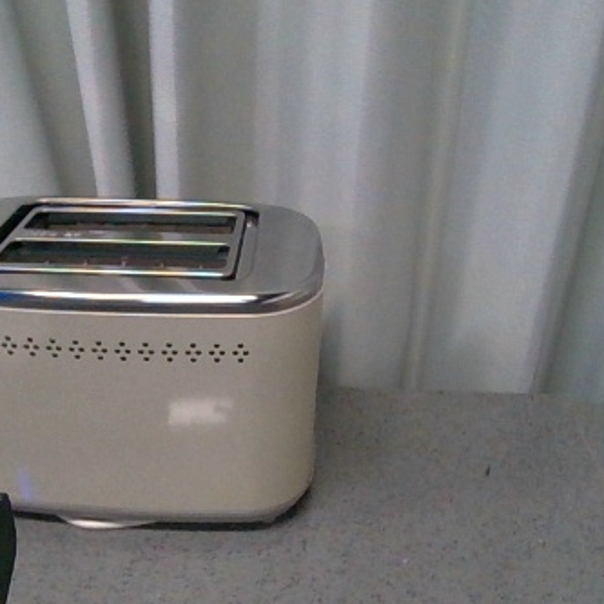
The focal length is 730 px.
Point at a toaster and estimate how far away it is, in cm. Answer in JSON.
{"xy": [120, 379], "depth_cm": 42.2}
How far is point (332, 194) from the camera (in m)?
0.58
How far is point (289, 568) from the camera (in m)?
0.46
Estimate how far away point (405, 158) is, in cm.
56.6
